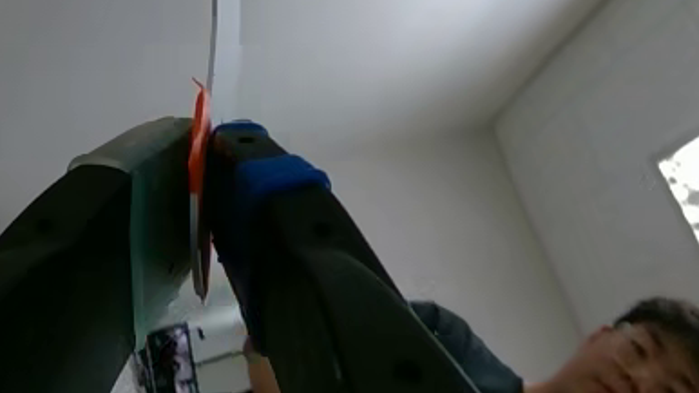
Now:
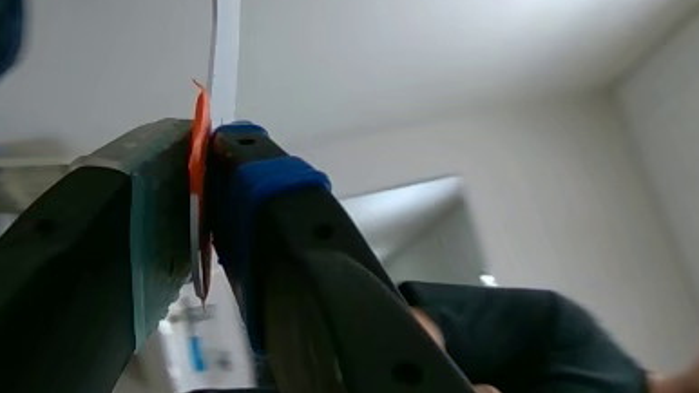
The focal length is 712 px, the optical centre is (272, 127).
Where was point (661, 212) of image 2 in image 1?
[539, 241]
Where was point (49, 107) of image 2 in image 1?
out of view
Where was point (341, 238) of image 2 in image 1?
on the gripper
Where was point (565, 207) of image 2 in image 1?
[451, 240]
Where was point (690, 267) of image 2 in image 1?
[568, 292]
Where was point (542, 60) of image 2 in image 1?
[422, 100]
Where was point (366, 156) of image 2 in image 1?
hidden
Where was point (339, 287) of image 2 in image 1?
on the gripper
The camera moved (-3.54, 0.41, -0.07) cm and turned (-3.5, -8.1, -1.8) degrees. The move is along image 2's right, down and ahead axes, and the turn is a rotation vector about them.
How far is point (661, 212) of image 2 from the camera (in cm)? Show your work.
Match in image 1: (539, 241)
Lens distortion: small
Without the rotation = (539, 241) rotated by (3.5, 8.1, 1.8) degrees = (655, 213)
Parallax in x = 655 - 661 = -6 px, too small to triangulate
Estimated depth ≈ 250.3 cm
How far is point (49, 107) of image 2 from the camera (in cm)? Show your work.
Match in image 1: out of view, so can't triangulate
Estimated depth ≈ 192.9 cm
